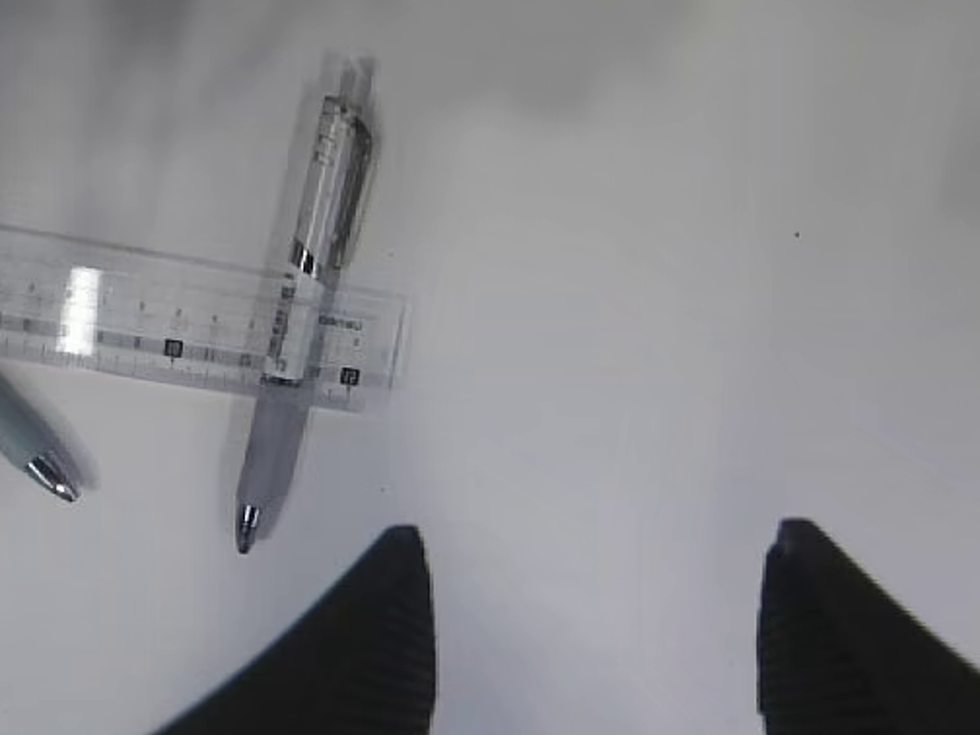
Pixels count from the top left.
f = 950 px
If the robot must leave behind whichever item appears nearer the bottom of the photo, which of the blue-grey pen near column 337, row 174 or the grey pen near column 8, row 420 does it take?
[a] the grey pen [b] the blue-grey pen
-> [b]
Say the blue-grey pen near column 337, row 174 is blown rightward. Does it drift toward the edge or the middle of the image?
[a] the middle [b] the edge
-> [a]
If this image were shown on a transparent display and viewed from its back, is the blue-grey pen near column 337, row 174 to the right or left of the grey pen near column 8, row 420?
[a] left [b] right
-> [a]
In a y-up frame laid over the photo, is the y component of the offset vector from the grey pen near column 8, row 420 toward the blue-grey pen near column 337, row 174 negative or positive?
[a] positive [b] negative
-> [a]
